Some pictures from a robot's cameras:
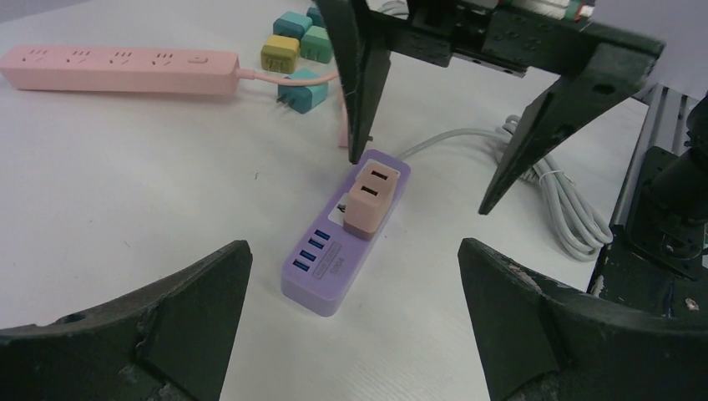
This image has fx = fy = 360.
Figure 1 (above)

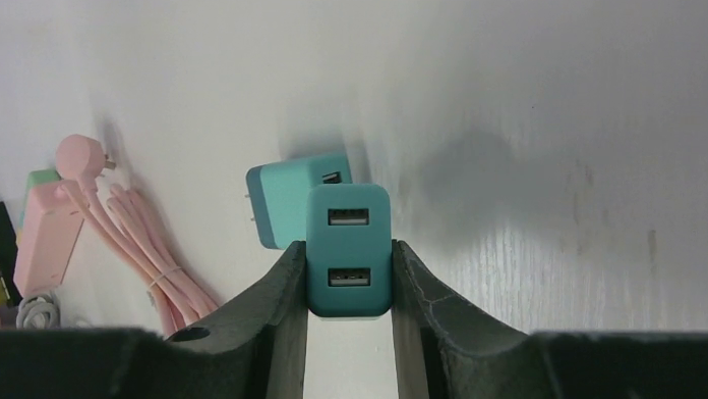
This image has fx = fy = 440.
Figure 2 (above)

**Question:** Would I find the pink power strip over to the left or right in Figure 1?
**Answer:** left

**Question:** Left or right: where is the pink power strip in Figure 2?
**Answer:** left

